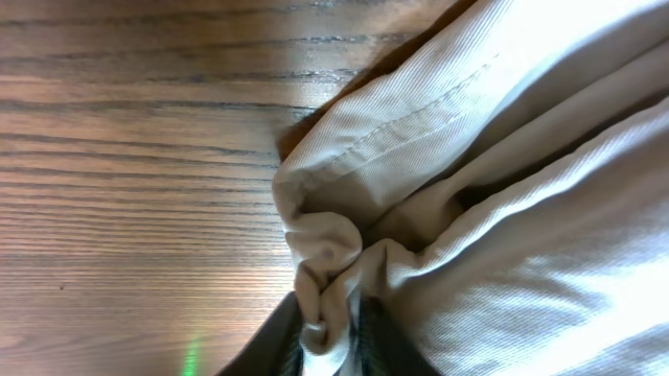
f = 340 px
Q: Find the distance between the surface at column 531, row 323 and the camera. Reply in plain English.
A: The surface at column 531, row 323 appears at a camera distance of 9cm.
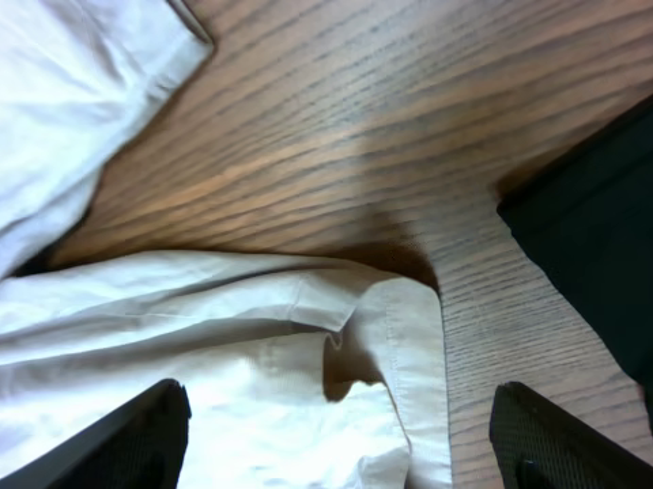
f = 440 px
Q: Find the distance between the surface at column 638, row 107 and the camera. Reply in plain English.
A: The surface at column 638, row 107 appears at a camera distance of 17cm.
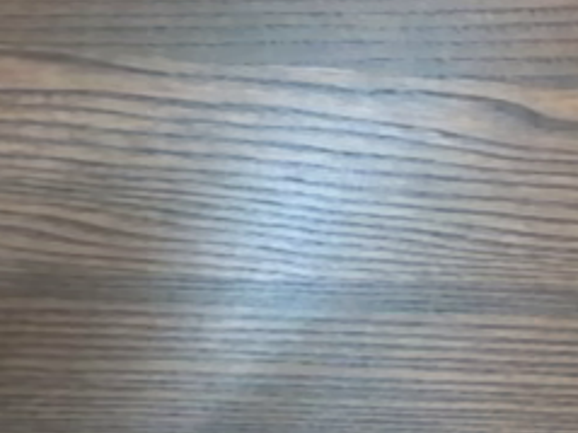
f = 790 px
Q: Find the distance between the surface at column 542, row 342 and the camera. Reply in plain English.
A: The surface at column 542, row 342 appears at a camera distance of 28cm.
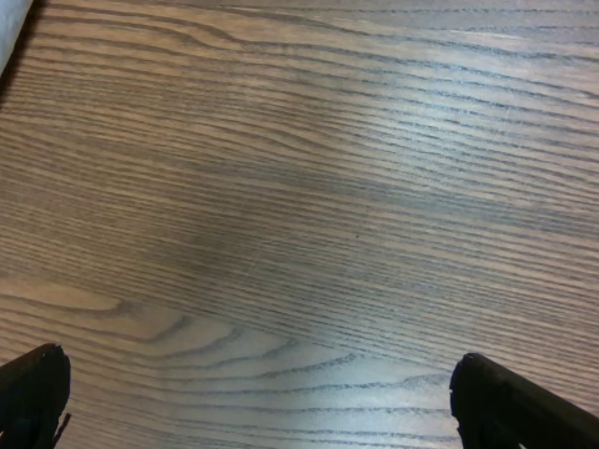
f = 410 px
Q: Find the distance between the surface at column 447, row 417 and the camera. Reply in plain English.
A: The surface at column 447, row 417 appears at a camera distance of 22cm.
